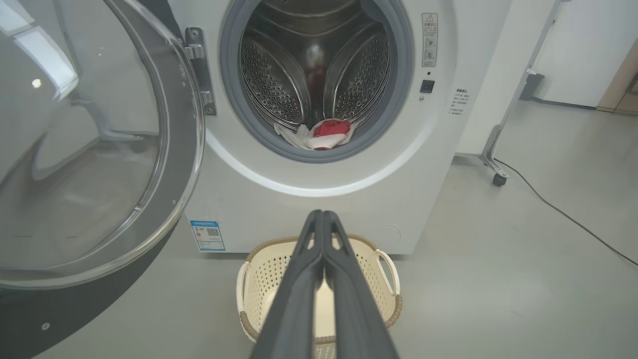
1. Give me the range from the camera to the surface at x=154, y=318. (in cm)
51.6 centimetres.
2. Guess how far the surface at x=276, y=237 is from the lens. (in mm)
597 millimetres.
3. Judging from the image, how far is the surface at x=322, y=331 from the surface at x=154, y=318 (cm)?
36.1 centimetres.
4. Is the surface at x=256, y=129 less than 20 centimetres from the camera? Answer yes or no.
No.
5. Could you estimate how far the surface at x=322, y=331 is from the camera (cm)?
50.2 centimetres.
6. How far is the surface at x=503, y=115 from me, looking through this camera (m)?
1.090 metres.
